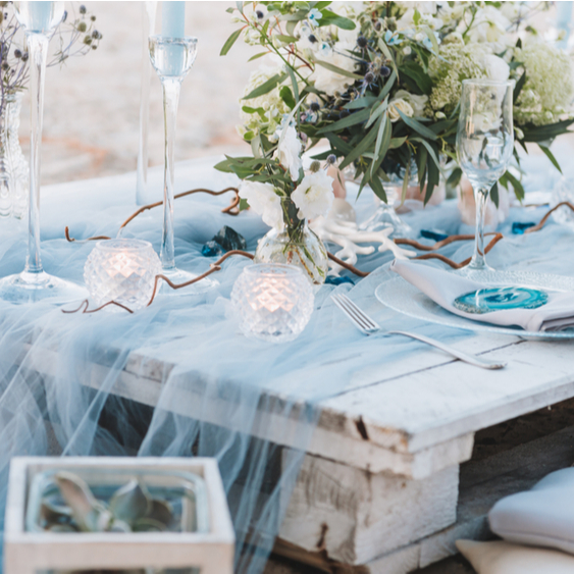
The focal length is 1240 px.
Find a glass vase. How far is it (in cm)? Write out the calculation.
Position in the image: (295, 246)
Opposite edges: (273, 228), (325, 276)
Span in the image = √((325 - 273)² + (276 - 228)²) = 71 px
Actual span ≈ 7.7 cm
Depth = focal length × actual span / span in the image = 1240 × 7.7 / 71 = 134.5 cm
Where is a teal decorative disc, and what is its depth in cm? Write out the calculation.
Position in the image: (501, 300)
Opposite edges: (453, 303), (548, 296)
Span in the image = √((548 - 453)² + (303 - 296)²) = 95 px
Actual span ≈ 10.0 cm
Depth = focal length × actual span / span in the image = 1240 × 10.0 / 95 = 130.5 cm
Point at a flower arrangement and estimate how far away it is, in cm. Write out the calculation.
Position in the image: (284, 196)
Opposite edges: (262, 108), (313, 281)
Span in the image = √((313 - 262)² + (281 - 108)²) = 180 px
Actual span ≈ 19.6 cm
Depth = focal length × actual span / span in the image = 1240 × 19.6 / 180 = 135.0 cm
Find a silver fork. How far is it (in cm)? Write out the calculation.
Position in the image: (374, 327)
Opposite edges: (331, 297), (501, 368)
Span in the image = √((501 - 331)² + (368 - 297)²) = 184 px
Actual span ≈ 18.6 cm
Depth = focal length × actual span / span in the image = 1240 × 18.6 / 184 = 125.3 cm
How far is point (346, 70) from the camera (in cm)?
152.8
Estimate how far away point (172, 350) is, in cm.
116.2
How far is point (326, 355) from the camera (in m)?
1.163
